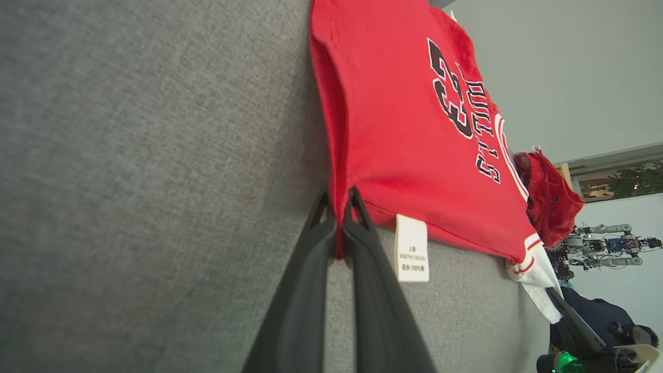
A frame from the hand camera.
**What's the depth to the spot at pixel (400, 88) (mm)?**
Close to 166 millimeters.

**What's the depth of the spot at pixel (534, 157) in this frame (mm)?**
Approximately 448 millimeters.

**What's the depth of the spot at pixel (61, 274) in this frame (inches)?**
Close to 2.5 inches.

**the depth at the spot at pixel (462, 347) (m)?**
0.201 meters, roughly.

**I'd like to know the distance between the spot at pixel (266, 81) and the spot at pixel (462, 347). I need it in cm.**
24.3 centimeters or so.

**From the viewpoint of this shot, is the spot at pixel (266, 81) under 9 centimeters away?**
Nope.

